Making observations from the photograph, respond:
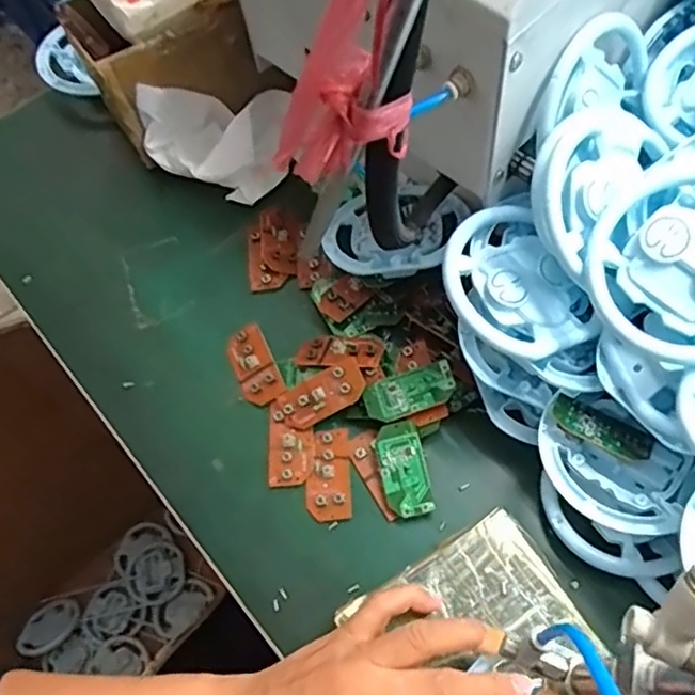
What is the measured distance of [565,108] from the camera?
36.7 centimetres

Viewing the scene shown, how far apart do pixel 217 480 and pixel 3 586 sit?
2.605ft

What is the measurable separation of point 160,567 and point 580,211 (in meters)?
0.980

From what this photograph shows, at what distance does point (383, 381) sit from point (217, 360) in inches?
4.90

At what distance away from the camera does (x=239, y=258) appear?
515 mm

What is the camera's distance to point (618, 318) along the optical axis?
33.9 centimetres

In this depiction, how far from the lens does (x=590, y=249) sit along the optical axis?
13.48 inches

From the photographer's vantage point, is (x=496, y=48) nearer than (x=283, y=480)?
Yes

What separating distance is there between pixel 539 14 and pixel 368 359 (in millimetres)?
222

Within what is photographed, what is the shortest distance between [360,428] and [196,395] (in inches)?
4.62

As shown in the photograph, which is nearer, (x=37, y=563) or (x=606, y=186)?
(x=606, y=186)

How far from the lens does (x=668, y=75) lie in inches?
15.77

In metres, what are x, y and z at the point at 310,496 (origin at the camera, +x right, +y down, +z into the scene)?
(-0.024, 0.097, 0.414)

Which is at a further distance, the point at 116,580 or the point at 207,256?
the point at 116,580

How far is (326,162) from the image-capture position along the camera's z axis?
9.30 inches

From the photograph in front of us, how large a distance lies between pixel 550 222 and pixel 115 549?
3.414 feet

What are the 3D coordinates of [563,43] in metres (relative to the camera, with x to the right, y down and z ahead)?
(0.116, -0.163, 0.348)

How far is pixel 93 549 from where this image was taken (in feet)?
3.675

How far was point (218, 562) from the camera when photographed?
0.406 m

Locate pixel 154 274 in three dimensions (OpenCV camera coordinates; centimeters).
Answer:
(-14.6, -5.4, 51.5)

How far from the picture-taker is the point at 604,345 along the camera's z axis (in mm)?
360

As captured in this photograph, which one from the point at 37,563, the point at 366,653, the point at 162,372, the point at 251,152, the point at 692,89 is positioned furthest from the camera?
the point at 37,563

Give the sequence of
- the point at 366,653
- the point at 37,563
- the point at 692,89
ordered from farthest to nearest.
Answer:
the point at 37,563 → the point at 692,89 → the point at 366,653
